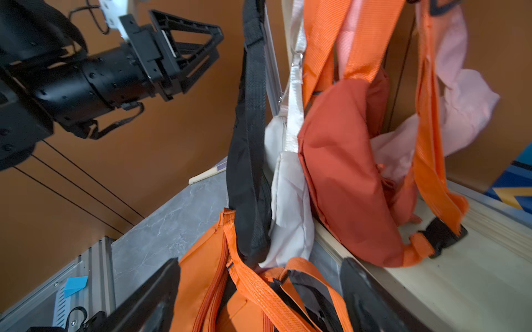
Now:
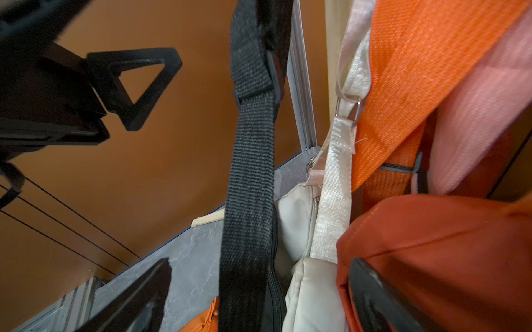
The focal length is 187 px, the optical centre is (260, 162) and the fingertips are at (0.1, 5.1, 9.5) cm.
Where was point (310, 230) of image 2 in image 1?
[283, 140]
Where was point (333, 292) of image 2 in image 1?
[297, 164]
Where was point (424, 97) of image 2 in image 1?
[326, 46]
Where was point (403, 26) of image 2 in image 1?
[314, 13]
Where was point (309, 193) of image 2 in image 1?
[280, 120]
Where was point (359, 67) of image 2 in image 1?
[301, 36]
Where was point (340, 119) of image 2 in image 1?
[294, 66]
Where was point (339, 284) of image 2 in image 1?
[299, 155]
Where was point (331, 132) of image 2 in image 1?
[291, 76]
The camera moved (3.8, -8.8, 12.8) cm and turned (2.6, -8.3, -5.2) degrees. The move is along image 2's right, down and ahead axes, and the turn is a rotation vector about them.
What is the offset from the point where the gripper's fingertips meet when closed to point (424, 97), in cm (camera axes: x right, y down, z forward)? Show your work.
Match in image 1: (326, 46)
Lens distortion: small
Without the rotation = (326, 46) rotated by (-2.6, 8.3, 5.2) degrees = (367, 58)
Parallax in x = 367 - 424 = -57 px
Pixels from centre = 367 - 260 = 107 px
Depth = (focal length * move right - pixels from centre * move ahead) / parallax = (187 * 3.8 - 107 * 12.8) / (-57) = (710.6 - 1369.6) / (-57) = -659 / (-57) = 11.6 cm
Right of the camera ≈ 10.3 cm
Down from the camera ≈ -3.8 cm
Offset = (right, down, depth) - fingertips = (10.3, -3.8, 11.6) - (0.1, 5.1, 9.5) = (10.2, -8.9, 2.1) cm
Between the fingers? no
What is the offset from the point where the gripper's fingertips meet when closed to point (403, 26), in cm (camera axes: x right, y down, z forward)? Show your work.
Match in image 1: (314, 13)
Lens distortion: small
Without the rotation = (314, 13) rotated by (-2.6, 8.3, 5.2) degrees = (356, 25)
Parallax in x = 356 - 403 = -47 px
Pixels from centre = 356 - 260 = 96 px
Depth = (focal length * move right - pixels from centre * move ahead) / parallax = (187 * 3.8 - 96 * 12.8) / (-47) = (710.6 - 1228.8) / (-47) = -518.2 / (-47) = 11.0 cm
Right of the camera ≈ 8.5 cm
Down from the camera ≈ -7.5 cm
Offset = (right, down, depth) - fingertips = (8.5, -7.5, 11.0) - (0.1, 5.1, 9.5) = (8.4, -12.6, 1.5) cm
Between the fingers? no
